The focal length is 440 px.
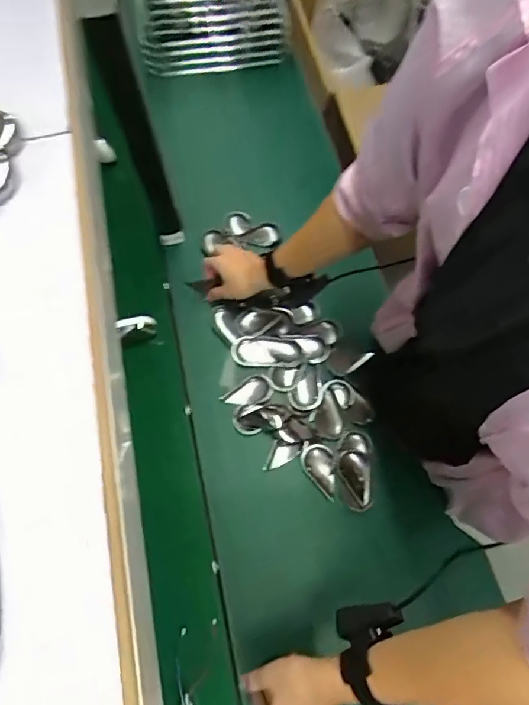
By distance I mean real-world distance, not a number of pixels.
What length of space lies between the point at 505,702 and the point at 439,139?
0.438 meters

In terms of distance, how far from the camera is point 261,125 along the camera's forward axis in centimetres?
127.9

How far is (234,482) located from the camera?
856mm

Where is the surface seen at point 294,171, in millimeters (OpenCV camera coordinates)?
(99, -592, 1448)

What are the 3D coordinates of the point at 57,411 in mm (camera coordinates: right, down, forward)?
(-209, 60, 447)

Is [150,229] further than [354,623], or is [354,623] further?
[150,229]

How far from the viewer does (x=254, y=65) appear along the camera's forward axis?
1122 mm

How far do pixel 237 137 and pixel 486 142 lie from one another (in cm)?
115.7

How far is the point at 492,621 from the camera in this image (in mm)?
387

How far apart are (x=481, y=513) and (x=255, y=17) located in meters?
1.200

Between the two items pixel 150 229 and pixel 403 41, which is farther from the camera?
pixel 403 41

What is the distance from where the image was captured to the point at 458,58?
0.263m

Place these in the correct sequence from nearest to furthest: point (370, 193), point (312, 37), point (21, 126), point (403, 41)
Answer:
point (21, 126)
point (370, 193)
point (312, 37)
point (403, 41)

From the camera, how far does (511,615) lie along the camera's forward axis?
0.377m

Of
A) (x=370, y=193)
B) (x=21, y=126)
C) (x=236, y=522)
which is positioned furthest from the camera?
(x=236, y=522)

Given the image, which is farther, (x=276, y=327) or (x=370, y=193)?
(x=276, y=327)

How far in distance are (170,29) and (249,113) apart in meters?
0.276

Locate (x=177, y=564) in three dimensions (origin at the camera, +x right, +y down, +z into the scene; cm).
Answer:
(-15.8, 38.4, 80.4)

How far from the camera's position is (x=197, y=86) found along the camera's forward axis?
111.6 cm

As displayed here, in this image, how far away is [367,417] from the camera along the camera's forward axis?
2.396ft

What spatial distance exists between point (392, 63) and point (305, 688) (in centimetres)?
147.4

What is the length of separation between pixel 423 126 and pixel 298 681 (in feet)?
1.819

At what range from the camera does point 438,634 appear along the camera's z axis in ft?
1.366
